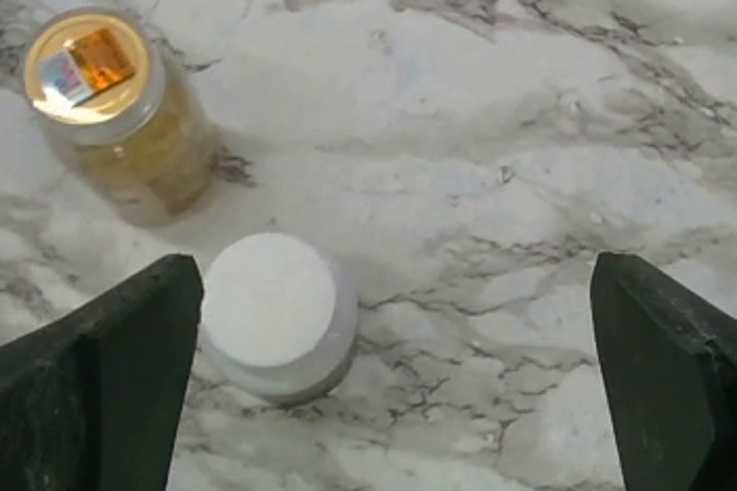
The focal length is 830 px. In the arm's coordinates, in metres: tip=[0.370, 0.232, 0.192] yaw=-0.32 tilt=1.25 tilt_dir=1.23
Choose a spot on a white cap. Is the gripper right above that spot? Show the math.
White cap: at (282, 307)
Where the gripper would land: (381, 385)
Gap right in the picture ≈ -0.029 m
Gap up in the picture ≈ 0.011 m
Picture right, in the arm's axes = (cos(yaw), sin(yaw)) = (cos(-0.32), sin(-0.32)) = (0.949, -0.315)
Picture up, in the arm's axes = (-sin(yaw), cos(yaw)) = (0.315, 0.949)
Move = gap right * picture right + gap up * picture up = -0.029 * (0.949, -0.315) + 0.011 * (0.315, 0.949) = (-0.024, 0.020) m
Target = tip + move = (0.370, 0.232) + (-0.024, 0.020) = (0.346, 0.252) m
Length of the move = sqrt((-0.024)^2 + 0.020^2) = 0.031 m
Lined up (within 0.02 m)? 0.031 >= 0.02, so no
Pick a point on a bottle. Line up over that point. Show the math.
Bottle: at (114, 101)
Where the gripper would land: (381, 385)
Gap right in the picture ≈ -0.080 m
Gap up in the picture ≈ 0.069 m
Picture right, in the arm's axes = (cos(yaw), sin(yaw)) = (cos(-0.32), sin(-0.32)) = (0.949, -0.315)
Picture up, in the arm's axes = (-sin(yaw), cos(yaw)) = (0.315, 0.949)
Move = gap right * picture right + gap up * picture up = -0.080 * (0.949, -0.315) + 0.069 * (0.315, 0.949) = (-0.054, 0.091) m
Target = tip + move = (0.370, 0.232) + (-0.054, 0.091) = (0.316, 0.323) m
Length of the move = sqrt((-0.054)^2 + 0.091^2) = 0.106 m
Lined up already (within 0.02 m)? 0.106 >= 0.02, so no
